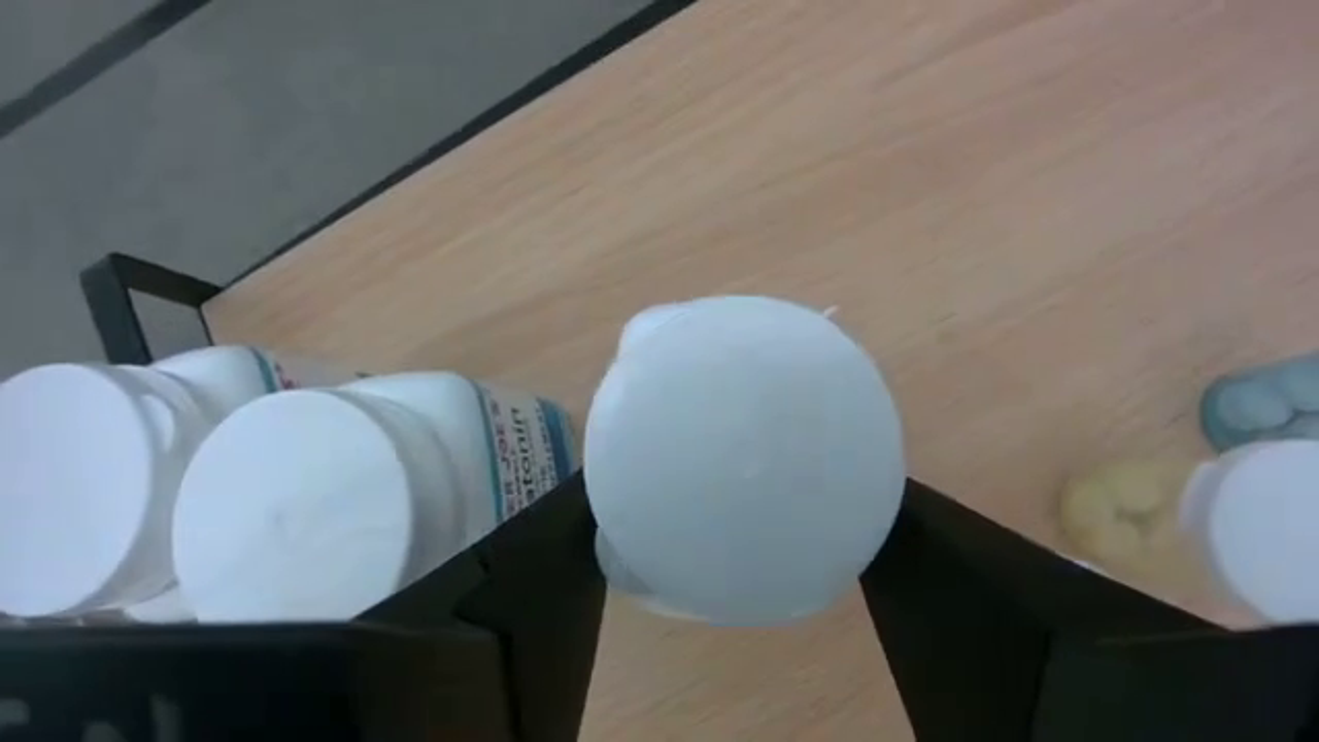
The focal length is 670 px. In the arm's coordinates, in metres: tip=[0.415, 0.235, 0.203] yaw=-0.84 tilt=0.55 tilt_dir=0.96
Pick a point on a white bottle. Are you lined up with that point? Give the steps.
White bottle: at (742, 454)
Where the gripper would land: (727, 494)
Offset right in the picture ~ 0.003 m
Offset up in the picture ~ 0.004 m
Picture right, in the arm's axes = (cos(yaw), sin(yaw)) = (cos(-0.84), sin(-0.84)) = (0.667, -0.745)
Picture up, in the arm's axes = (-sin(yaw), cos(yaw)) = (0.745, 0.667)
Move = offset right * picture right + offset up * picture up = 0.003 * (0.667, -0.745) + 0.004 * (0.745, 0.667) = (0.005, 0.000) m
New position = tip + move = (0.415, 0.235) + (0.005, 0.000) = (0.420, 0.235) m
Length of the move = sqrt(0.005**2 + 0.000**2) = 0.005 m
Lined up (within 0.02 m)? 0.005 < 0.02, so yes
